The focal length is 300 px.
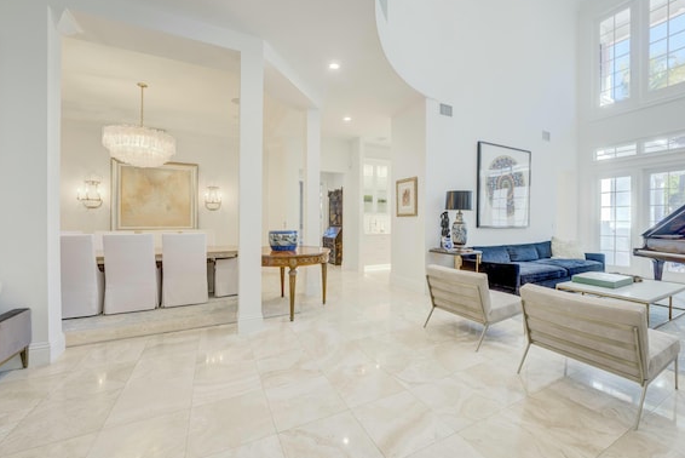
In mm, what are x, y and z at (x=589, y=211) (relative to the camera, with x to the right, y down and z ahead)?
(5627, -388, 6524)

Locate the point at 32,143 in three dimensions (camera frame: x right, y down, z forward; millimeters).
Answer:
(-2358, -643, 2444)

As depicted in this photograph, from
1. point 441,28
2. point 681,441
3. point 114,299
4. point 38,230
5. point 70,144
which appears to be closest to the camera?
point 681,441

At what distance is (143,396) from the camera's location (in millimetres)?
1980

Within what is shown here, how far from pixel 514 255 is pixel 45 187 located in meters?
6.04

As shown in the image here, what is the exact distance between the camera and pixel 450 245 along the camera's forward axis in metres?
4.55

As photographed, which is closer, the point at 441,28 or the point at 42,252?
the point at 42,252

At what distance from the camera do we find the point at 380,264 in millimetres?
7269

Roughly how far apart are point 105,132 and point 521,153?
277 inches

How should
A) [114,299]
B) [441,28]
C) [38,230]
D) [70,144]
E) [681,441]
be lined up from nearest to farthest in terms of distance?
[681,441], [38,230], [114,299], [441,28], [70,144]

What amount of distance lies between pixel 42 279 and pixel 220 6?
8.76 feet

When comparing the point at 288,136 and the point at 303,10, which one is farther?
the point at 288,136

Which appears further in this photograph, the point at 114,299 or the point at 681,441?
the point at 114,299

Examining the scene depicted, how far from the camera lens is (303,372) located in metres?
2.26

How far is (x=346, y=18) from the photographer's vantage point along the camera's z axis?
287cm

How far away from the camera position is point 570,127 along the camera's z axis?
6.70m

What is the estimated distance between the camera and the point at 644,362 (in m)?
1.57

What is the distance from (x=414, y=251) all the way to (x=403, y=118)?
228 centimetres

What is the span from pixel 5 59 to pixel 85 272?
2.01m

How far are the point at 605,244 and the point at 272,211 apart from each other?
7.45 m

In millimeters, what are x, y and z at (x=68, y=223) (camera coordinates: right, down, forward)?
(-5140, -84, 5938)

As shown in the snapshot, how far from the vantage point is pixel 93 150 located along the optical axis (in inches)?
238

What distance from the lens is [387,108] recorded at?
5059 millimetres
